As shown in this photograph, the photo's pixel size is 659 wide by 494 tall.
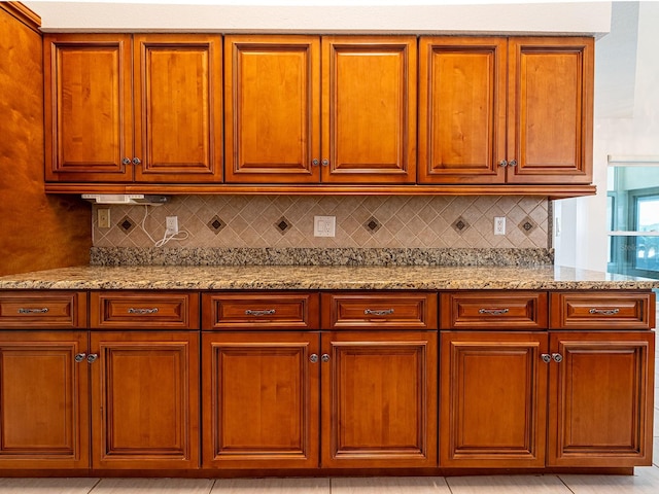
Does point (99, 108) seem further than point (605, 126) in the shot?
No

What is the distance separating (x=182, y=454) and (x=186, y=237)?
3.65 feet

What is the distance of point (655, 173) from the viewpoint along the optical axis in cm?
471

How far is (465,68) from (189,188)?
140 cm

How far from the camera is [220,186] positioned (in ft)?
7.27

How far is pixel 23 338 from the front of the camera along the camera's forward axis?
1.86 meters

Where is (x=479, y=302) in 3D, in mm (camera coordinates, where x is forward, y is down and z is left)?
(1893, 221, -600)

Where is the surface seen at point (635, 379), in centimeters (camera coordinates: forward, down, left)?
(190, 53, -123)

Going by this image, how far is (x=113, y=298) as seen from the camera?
1858mm

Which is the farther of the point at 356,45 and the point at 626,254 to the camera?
the point at 626,254

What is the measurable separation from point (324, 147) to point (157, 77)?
84 centimetres

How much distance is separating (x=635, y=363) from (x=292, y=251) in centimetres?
163

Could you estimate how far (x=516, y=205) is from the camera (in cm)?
257

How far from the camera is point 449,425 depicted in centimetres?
191

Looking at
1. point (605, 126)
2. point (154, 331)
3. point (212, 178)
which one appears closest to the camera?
point (154, 331)

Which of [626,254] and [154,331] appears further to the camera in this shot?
[626,254]

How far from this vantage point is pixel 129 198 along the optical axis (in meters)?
2.22

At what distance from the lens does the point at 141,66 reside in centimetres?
218

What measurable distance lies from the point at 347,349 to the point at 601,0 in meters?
1.93

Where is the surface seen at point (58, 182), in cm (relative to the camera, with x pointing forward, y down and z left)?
(221, -30, 127)

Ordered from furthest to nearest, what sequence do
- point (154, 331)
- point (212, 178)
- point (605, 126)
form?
point (605, 126) > point (212, 178) > point (154, 331)

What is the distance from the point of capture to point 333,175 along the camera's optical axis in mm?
2213

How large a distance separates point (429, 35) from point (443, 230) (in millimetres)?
975
